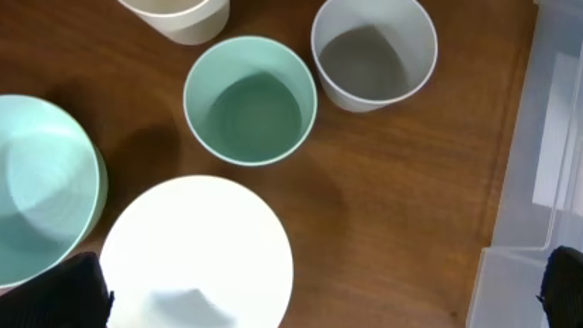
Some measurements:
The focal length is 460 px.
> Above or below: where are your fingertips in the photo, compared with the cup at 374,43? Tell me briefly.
The fingertips appear below the cup at 374,43 in the photo.
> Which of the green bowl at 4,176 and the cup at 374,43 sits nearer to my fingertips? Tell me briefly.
Looks like the cup.
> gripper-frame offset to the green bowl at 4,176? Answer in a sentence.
The gripper should go 0.235 m left, 0.113 m down and 0.204 m forward.
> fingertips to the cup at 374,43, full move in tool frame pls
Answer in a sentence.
In the gripper's frame, the offset from the fingertips to the cup at 374,43 is 0.034 m right, 0.035 m down and 0.271 m forward.
